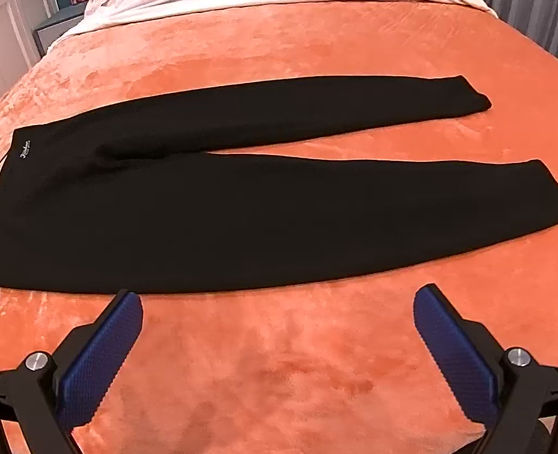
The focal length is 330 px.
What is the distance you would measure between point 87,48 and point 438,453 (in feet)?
4.227

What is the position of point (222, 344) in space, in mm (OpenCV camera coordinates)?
(-55, 116, 310)

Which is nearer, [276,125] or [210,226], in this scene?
[210,226]

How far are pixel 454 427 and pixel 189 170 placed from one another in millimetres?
451

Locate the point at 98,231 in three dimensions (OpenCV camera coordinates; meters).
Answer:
(-0.235, 0.009, 0.390)

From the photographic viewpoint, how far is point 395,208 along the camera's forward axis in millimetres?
399

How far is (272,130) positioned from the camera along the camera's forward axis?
0.495 meters

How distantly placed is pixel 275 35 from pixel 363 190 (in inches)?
23.07

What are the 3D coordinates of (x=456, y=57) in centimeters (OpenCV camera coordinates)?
(47.2, -43.4, 70.2)

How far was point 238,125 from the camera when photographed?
499mm

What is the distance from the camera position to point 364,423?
0.258 m

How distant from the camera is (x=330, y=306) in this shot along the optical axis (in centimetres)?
33.2

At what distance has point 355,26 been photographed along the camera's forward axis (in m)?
0.816

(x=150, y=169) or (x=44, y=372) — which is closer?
(x=44, y=372)

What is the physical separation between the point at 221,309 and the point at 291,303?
72 mm

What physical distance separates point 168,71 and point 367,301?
64.6cm

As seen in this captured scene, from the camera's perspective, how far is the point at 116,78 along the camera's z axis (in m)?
0.676

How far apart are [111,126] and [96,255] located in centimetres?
29.1

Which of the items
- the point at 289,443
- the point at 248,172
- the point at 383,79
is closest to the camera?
the point at 289,443

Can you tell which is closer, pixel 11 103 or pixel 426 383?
pixel 426 383

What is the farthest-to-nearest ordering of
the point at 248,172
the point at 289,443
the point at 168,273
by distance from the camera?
the point at 248,172, the point at 168,273, the point at 289,443

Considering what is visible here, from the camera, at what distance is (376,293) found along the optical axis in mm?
337

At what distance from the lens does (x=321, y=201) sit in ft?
1.342
